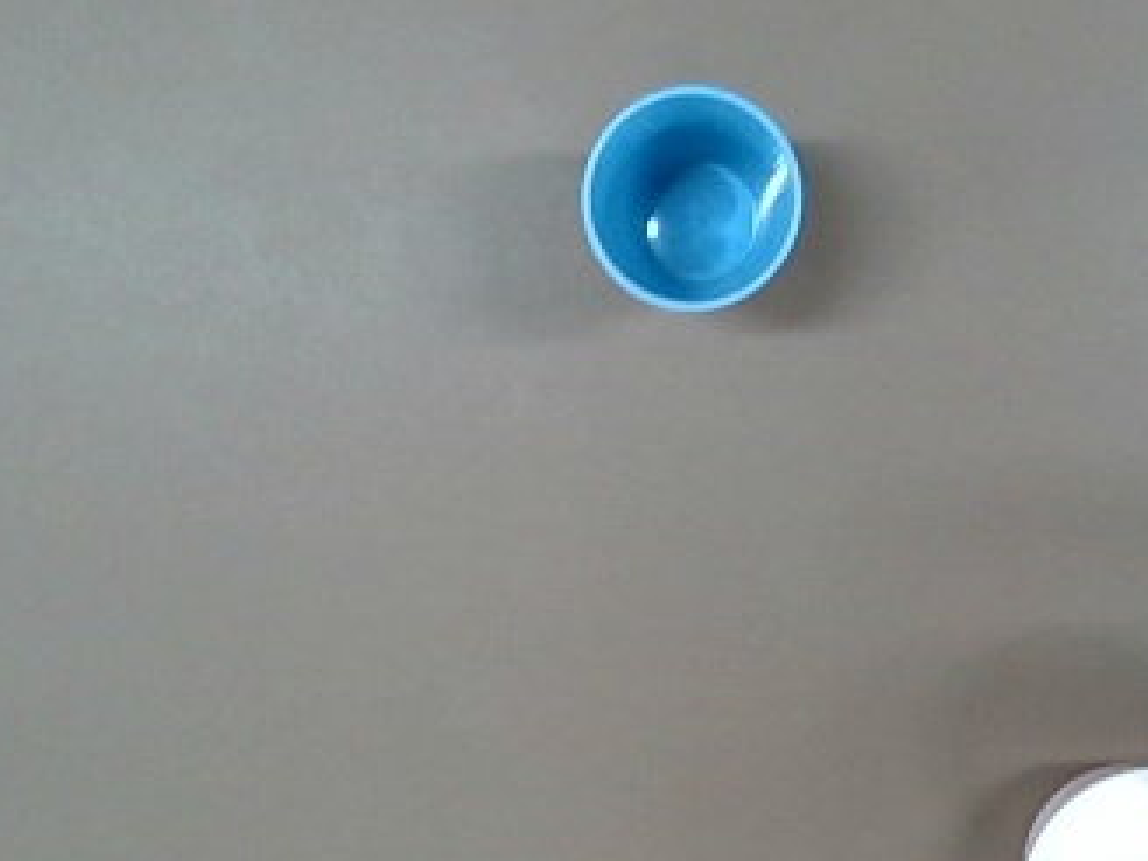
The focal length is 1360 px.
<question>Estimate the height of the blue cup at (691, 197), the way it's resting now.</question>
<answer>Around 64 millimetres</answer>
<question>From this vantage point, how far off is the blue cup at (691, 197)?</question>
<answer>Around 603 millimetres</answer>
